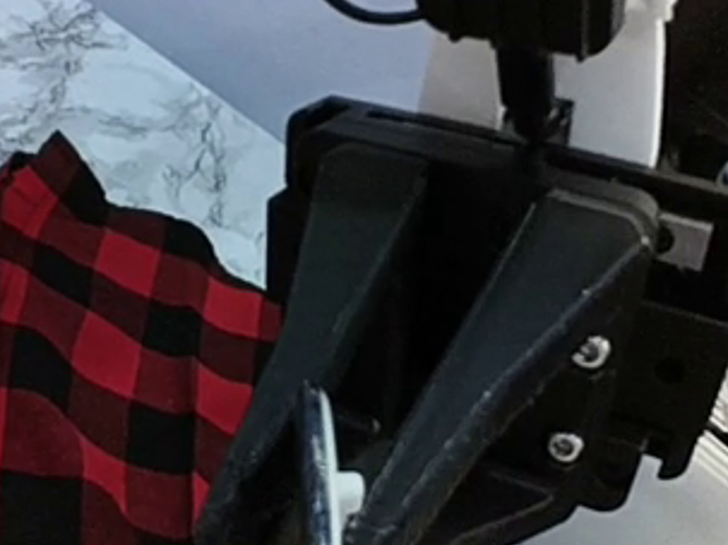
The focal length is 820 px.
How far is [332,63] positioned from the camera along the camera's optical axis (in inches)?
29.16

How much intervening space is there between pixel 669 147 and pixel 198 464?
0.992 ft

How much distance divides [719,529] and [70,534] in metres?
0.720

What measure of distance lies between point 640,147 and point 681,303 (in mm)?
33

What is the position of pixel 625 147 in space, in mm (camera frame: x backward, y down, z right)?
(-159, -25, 53)

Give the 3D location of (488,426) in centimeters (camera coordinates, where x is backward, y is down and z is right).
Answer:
(-11.1, 2.1, 1.7)

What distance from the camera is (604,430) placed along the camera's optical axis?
157mm

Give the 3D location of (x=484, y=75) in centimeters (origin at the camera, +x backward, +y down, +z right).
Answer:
(-16.0, -3.9, 2.4)

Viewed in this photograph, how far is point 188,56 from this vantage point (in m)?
0.756

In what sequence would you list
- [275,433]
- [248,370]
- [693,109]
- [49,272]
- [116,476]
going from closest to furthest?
[275,433]
[693,109]
[116,476]
[49,272]
[248,370]

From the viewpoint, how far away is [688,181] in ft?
0.497

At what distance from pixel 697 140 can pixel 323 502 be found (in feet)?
0.533

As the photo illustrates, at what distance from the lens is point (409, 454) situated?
105 millimetres

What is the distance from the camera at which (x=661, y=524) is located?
73.4cm

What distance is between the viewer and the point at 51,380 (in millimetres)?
379

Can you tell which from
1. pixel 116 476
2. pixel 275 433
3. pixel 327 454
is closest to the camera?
pixel 327 454

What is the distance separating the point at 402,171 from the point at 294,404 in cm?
5.3

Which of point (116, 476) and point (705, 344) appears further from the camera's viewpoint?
point (116, 476)

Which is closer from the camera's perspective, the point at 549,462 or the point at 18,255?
the point at 549,462

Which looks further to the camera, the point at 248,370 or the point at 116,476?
the point at 248,370

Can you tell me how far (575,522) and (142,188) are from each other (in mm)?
434

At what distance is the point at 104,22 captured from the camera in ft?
2.192

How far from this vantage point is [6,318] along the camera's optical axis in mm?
381
